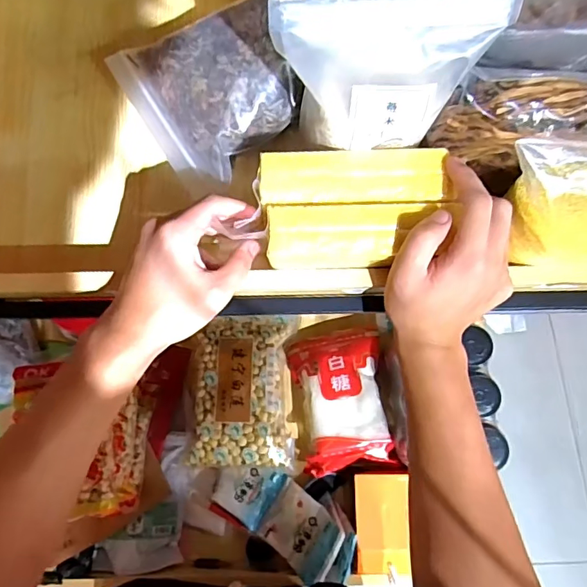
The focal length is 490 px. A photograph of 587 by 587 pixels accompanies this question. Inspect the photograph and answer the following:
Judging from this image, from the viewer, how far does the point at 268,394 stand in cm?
62.8

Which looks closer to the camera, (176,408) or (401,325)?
(401,325)

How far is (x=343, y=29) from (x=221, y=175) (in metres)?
0.166

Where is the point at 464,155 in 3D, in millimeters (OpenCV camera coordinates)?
(138, -112, 393)

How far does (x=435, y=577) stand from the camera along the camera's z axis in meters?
0.322

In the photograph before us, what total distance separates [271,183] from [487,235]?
6.23 inches

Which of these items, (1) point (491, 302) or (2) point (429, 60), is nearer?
(2) point (429, 60)

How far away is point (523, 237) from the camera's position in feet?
1.206

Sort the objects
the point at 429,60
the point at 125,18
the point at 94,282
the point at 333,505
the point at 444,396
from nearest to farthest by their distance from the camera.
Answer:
the point at 429,60 < the point at 444,396 < the point at 94,282 < the point at 125,18 < the point at 333,505

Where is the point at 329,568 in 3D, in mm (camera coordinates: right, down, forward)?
(50, 379, 669)

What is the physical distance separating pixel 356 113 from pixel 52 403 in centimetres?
28.1

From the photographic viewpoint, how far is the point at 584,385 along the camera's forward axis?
125.4 centimetres

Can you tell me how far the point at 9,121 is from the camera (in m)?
0.459

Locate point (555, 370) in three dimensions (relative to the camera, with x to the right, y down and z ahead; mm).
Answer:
(702, 208, 1303)

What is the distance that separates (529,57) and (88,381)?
0.414 meters

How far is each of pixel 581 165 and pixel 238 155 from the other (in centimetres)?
26.9

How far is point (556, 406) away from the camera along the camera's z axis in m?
1.290

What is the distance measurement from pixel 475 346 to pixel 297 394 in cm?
27.8

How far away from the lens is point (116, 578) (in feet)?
2.273

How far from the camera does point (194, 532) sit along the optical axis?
0.727m

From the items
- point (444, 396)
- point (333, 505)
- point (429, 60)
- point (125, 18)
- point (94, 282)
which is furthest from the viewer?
point (333, 505)

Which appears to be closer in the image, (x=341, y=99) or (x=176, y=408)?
(x=341, y=99)

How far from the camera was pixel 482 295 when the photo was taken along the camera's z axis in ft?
1.185
